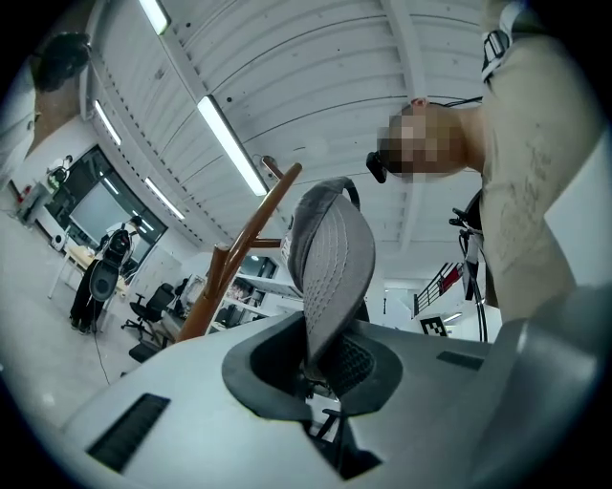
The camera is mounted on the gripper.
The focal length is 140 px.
- What is the distance between pixel (185, 208) and pixel (359, 300), measured point to point? (in m)
= 4.20
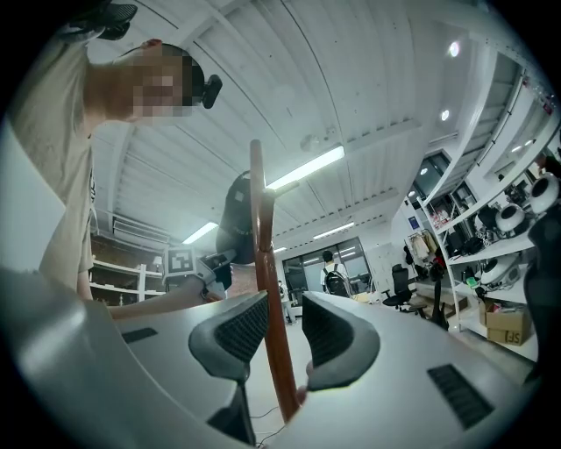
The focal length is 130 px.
- What is the distance between pixel (291, 257) and the pole at (273, 298), measured point to point? (in m)
= 5.45
